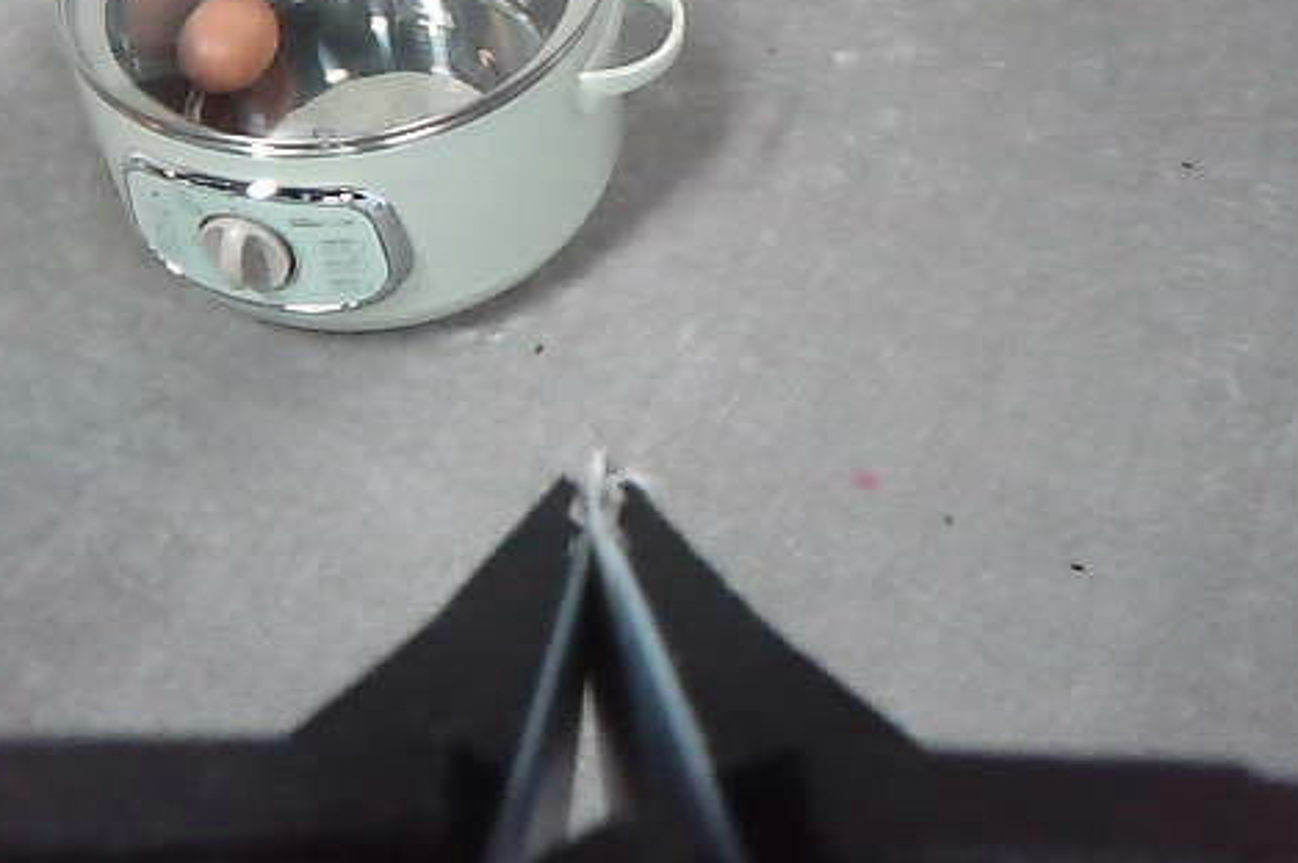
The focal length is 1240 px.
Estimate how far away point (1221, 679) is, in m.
0.475
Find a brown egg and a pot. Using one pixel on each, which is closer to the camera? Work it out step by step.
Brown egg: pixel (231, 31), depth ≈ 58.9 cm
Pot: pixel (372, 170), depth ≈ 48.2 cm
Compare the depths: 48.2 < 58.9
Closer to the camera: pot
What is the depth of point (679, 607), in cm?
9.8
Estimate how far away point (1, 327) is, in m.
0.586
